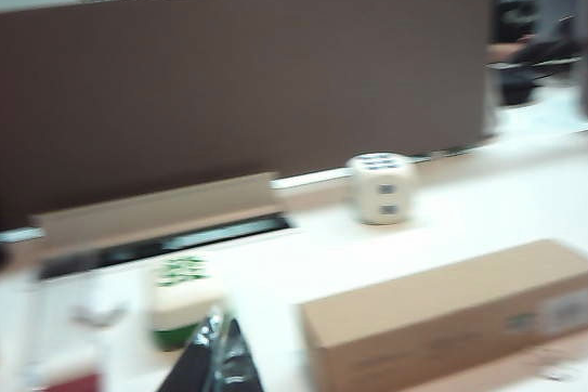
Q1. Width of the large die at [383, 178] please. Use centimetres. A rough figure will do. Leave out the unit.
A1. 9

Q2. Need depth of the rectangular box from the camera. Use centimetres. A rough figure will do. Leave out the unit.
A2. 42

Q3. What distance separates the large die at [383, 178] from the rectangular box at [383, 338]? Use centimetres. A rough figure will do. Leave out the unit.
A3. 30

